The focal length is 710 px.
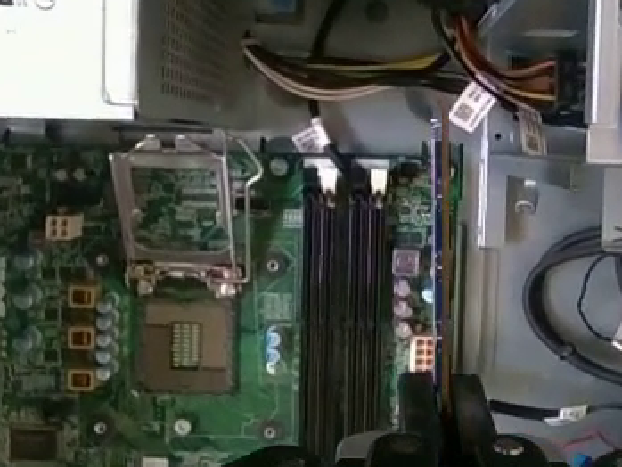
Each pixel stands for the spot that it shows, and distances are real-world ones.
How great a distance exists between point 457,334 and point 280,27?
160 millimetres

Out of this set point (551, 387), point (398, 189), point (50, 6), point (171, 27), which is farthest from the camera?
point (551, 387)

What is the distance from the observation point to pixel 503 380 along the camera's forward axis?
32.7 cm

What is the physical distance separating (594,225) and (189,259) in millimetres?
181

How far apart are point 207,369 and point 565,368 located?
163 millimetres

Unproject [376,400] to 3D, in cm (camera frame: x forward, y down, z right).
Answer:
(31.2, 7.2, 2.9)

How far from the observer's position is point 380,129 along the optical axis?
31.1 centimetres

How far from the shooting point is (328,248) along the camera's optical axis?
12.00 inches

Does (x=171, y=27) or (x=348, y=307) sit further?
(x=348, y=307)

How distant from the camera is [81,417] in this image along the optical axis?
332 mm

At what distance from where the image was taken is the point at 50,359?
1.080 feet

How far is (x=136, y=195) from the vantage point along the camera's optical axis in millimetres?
314

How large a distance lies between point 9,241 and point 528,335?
0.774 ft

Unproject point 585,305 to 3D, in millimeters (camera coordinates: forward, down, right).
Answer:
(319, 34, 128)

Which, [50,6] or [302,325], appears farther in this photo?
[302,325]

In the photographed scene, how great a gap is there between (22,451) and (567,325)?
25.2cm

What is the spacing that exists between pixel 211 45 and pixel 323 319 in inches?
5.10

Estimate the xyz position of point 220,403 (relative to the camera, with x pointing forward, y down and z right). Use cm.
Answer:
(32.5, 7.5, -3.9)

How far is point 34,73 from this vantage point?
0.169 meters

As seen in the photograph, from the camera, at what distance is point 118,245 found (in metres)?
0.319

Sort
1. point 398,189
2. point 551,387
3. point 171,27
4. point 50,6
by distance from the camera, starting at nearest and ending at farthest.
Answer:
1. point 50,6
2. point 171,27
3. point 398,189
4. point 551,387

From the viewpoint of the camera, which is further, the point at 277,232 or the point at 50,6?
the point at 277,232

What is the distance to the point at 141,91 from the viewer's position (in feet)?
0.557
